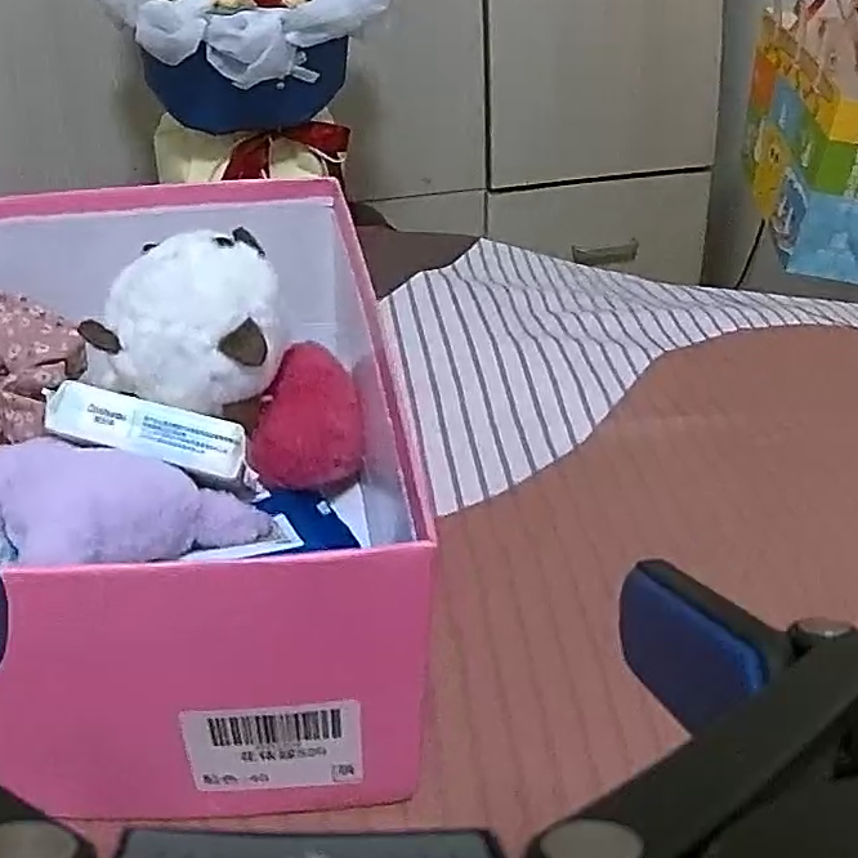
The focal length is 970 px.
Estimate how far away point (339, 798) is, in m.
0.269
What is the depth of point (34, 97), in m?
1.060
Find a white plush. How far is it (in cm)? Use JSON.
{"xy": [197, 324], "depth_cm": 36.5}
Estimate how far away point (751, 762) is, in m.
0.070
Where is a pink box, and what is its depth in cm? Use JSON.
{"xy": [88, 684], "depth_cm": 23.9}
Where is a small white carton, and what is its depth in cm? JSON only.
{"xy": [152, 433], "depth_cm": 36.4}
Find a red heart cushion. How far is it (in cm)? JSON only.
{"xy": [313, 414], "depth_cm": 39.2}
